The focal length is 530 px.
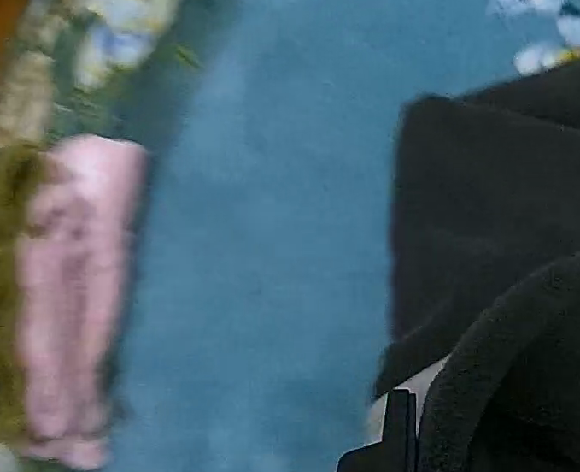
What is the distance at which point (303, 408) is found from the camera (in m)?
0.230

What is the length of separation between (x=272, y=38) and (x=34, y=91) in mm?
393

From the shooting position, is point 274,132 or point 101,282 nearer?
point 274,132

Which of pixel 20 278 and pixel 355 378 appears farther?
pixel 20 278

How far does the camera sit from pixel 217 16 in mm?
344

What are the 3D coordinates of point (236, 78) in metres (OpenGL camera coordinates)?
(-0.036, 0.095, -0.311)

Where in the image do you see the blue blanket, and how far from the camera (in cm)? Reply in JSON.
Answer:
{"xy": [290, 162], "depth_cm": 26.6}

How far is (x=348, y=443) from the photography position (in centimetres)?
21.2

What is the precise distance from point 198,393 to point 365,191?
0.141m

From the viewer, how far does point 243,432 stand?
0.821ft

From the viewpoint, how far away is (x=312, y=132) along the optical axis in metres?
0.261

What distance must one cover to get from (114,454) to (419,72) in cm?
29.9

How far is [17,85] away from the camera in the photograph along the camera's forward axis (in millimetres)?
607

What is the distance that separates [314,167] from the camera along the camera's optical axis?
25.5 centimetres

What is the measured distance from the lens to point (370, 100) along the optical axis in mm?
244

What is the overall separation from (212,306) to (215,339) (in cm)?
1.7

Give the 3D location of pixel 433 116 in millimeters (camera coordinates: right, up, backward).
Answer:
(51, 44, -184)

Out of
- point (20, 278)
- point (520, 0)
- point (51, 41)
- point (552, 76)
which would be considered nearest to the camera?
point (552, 76)
